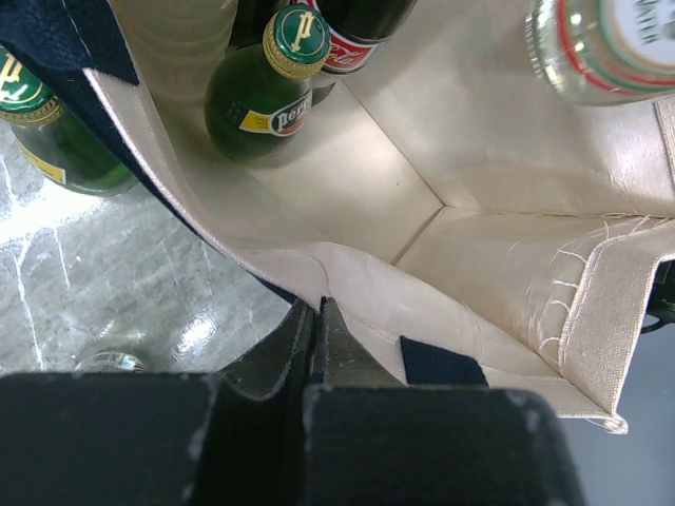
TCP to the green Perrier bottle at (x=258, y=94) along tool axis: 12.3 centimeters
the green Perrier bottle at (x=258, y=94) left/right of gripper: left
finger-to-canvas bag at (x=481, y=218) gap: 24.3 centimeters
